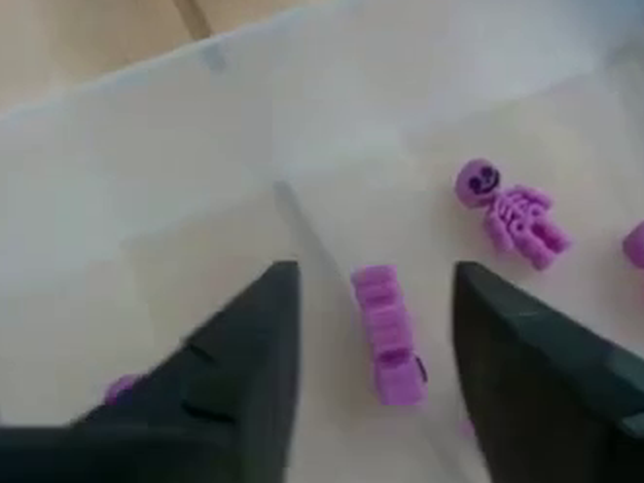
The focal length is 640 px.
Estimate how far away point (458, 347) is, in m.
0.10
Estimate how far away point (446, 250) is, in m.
0.18
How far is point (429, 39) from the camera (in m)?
0.16
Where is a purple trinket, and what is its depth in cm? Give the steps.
Location: (386, 339)
Edge pixels: (372, 267), (406, 403)
Apparent size = √((406 − 372)² + (403 − 267)²) = 140 px
Real size ≈ 3.5 cm
Distance from the camera = focal length × real size ÷ apparent size = 640 × 3.5 ÷ 140 = 16.0 cm
